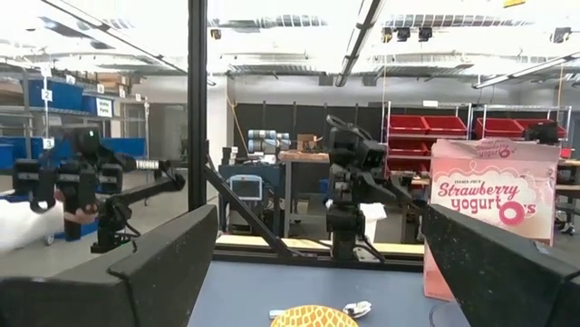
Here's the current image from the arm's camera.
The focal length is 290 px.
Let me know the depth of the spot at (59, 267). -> About 2.01m
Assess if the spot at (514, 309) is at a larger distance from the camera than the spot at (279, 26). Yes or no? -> No
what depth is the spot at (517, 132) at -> About 3.40m
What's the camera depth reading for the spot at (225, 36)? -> About 3.88m
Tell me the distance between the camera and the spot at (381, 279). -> About 0.61m
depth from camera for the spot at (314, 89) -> About 4.55m
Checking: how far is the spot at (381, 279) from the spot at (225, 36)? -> About 3.95m
